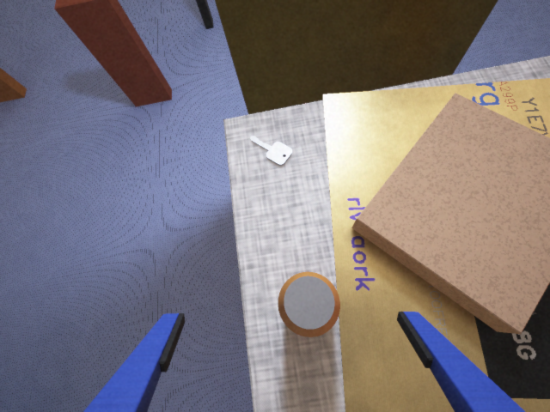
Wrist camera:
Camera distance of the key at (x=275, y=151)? 0.313 meters
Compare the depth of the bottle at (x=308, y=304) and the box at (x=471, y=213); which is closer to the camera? The bottle
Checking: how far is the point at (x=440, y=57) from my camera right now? 0.763 meters
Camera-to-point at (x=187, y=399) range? 0.995 meters
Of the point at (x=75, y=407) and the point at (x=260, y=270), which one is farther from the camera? The point at (x=75, y=407)
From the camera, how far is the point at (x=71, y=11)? 1.026 meters
